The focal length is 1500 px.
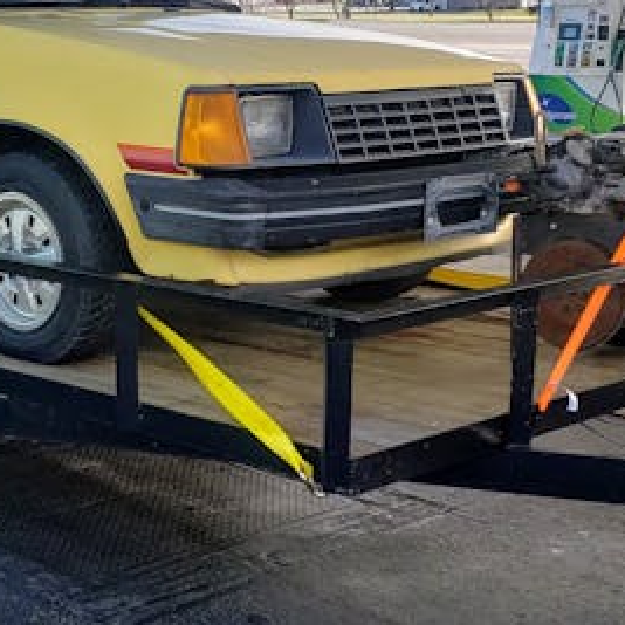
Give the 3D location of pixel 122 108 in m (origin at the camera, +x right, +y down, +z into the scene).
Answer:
(-0.57, -0.61, 4.45)

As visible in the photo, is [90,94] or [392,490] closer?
[90,94]

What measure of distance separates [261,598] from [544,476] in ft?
3.46

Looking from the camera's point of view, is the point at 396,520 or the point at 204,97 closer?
the point at 204,97

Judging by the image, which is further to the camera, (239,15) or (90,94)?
(239,15)

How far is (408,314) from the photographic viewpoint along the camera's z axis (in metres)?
3.74

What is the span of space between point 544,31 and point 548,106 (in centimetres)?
75

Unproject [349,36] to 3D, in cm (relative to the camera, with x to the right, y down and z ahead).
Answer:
(13, -95, 520)

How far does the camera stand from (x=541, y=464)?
4085 mm

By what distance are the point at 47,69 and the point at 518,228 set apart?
1610 mm

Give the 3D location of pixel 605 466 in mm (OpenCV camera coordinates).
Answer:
(751, 399, 3992)

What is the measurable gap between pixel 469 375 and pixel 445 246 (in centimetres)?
44

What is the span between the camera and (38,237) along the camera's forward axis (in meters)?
4.80

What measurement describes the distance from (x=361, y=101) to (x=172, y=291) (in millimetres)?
1016

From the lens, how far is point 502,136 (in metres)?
5.18

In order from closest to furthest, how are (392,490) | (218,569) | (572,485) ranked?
(572,485), (218,569), (392,490)

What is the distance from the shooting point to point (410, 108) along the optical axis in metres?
4.80

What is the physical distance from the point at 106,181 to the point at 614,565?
209cm

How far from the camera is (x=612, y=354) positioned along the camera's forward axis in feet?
16.3

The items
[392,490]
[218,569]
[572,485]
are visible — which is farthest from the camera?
[392,490]

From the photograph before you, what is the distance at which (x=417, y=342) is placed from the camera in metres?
5.30

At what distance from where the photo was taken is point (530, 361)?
4.11m

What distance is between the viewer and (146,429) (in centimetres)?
416
